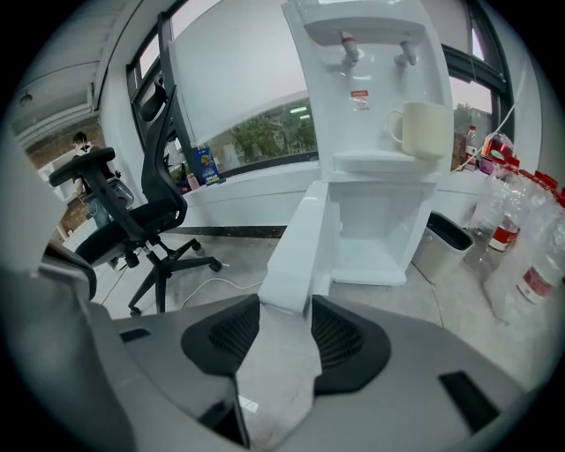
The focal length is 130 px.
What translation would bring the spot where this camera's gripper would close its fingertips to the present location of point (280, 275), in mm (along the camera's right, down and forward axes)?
(3, -11, 8)

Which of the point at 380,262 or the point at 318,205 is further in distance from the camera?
the point at 380,262

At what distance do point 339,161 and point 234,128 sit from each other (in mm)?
1008

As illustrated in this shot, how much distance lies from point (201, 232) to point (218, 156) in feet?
2.350

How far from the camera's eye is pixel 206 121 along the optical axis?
83.8cm

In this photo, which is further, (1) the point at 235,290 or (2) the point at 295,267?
(1) the point at 235,290

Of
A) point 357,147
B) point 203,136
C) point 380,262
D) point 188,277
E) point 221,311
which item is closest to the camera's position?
point 221,311

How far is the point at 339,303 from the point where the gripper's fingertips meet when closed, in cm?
5.1

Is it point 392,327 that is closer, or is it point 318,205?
point 392,327

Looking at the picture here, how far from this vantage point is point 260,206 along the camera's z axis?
2.398 feet

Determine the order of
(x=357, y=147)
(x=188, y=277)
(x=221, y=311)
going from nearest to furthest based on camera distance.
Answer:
(x=221, y=311)
(x=357, y=147)
(x=188, y=277)

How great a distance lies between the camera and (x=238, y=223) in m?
0.870

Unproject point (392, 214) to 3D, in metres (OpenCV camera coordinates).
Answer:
(0.403, -0.055, 0.418)

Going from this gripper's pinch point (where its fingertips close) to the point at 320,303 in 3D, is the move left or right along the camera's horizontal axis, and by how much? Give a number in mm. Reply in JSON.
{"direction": "right", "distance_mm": 33}

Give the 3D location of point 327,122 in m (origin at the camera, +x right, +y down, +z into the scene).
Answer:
(0.083, -0.204, 0.208)

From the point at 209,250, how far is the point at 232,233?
0.213m

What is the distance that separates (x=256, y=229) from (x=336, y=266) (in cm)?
54.8

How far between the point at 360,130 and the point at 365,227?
397 millimetres

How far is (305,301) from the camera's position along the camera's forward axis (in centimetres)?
9.8

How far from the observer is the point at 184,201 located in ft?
1.873

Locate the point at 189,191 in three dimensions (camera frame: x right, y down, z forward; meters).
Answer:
(-0.887, -0.352, 1.061)

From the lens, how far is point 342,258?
50.7 cm

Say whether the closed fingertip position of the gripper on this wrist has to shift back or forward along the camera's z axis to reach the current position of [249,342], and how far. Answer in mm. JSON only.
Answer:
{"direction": "back", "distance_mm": 24}

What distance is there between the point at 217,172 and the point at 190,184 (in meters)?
0.326

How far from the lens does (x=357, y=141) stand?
22.9 cm

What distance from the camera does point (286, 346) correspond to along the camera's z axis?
341 mm

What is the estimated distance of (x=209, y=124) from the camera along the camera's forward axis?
84.8 centimetres
